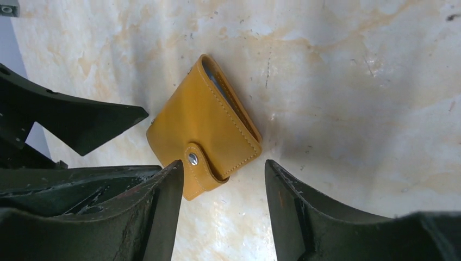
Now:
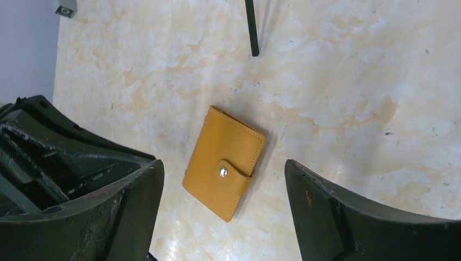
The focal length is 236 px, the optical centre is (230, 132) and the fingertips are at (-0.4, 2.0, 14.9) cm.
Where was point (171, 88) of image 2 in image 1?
[125, 62]
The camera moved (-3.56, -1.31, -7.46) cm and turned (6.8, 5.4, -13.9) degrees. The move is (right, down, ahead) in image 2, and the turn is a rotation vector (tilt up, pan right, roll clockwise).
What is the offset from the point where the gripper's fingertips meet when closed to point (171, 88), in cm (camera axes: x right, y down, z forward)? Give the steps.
Same point in image 1: (125, 62)
Lens distortion: small
Without the rotation = (125, 62) rotated by (-6.8, -5.4, 13.9) degrees = (119, 63)
Disparity in x = 119 - 171 = -52 px
Pixels from centre = 119 - 230 = -111 px
Depth = (focal length * move right - pixels from centre * move ahead) / disparity = (236 * (-3.56) - (-111) * (-7.46)) / (-52) = (-840.16 - 828.06) / (-52) = -1668.22 / (-52) = 32.1 cm
Right of the camera = (x - centre x) * depth / focal length = (171 - 230) * 32.1 / 236 = -8.0 cm
Down from the camera = (y - centre y) * depth / focal length = (88 - 132) * 32.1 / 236 = -6.0 cm
Offset = (right, down, depth) - fingertips = (-8.0, -6.0, 32.1) - (-0.4, 2.0, 14.9) = (-7.6, -8.0, 17.2) cm
Between the fingers? no
